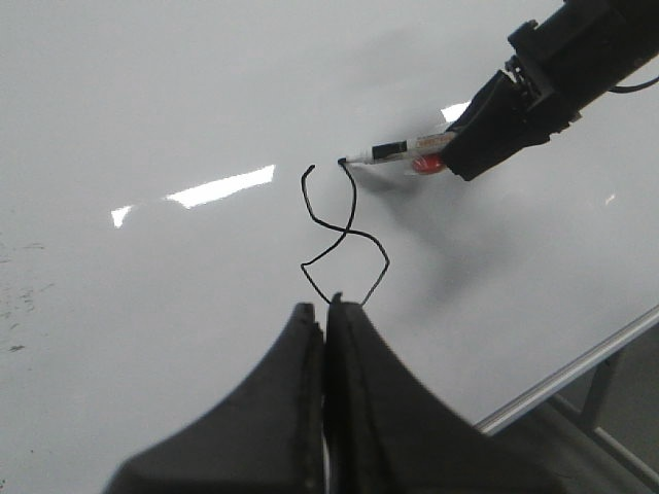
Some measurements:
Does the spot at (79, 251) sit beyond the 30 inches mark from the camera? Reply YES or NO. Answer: NO
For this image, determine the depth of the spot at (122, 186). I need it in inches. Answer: About 13.7 inches
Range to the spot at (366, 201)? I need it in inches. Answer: About 16.9 inches
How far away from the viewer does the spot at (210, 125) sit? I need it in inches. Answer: About 14.9 inches
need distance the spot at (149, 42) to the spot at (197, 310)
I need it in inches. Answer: About 7.6 inches
